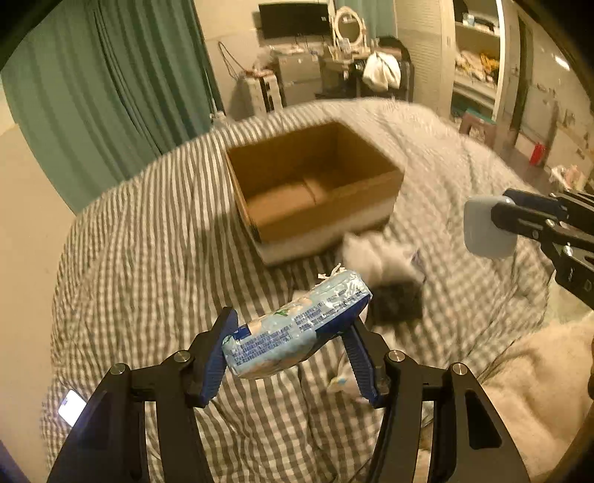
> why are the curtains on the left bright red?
they aren't red, the curtains on the left are green.
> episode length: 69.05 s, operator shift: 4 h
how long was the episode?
the episode was 69.05 s long.
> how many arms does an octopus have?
an octopus has eight arms.
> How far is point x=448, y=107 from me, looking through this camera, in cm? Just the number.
173.3
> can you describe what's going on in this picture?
a black gripper is holding a blue and white plastic-wrapped pack over a bed with a checked cover. an open cardboard box and some white items are on the bed, and another gripper arm reaches in from the right. behind the bed there's a cluttered desk with a mirror, a dark screen on the wall and some open shelves.
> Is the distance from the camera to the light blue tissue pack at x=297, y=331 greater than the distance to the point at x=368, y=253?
No
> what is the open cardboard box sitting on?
it's sitting on a bed with a checked cover.
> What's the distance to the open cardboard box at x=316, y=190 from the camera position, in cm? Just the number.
40.4
